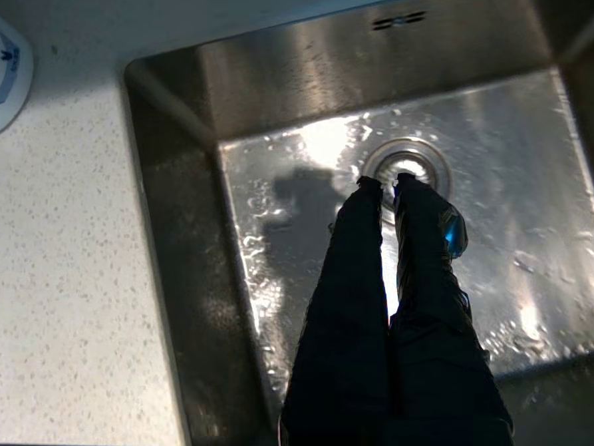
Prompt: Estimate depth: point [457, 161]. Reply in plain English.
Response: The depth is 54.1 centimeters.

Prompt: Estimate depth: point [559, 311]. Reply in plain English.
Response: The depth is 50.3 centimeters.

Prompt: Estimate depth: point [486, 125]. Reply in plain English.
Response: The depth is 54.3 centimeters.

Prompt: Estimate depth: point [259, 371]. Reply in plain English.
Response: The depth is 52.2 centimeters.

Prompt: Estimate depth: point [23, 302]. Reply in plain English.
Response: The depth is 34.8 centimeters.

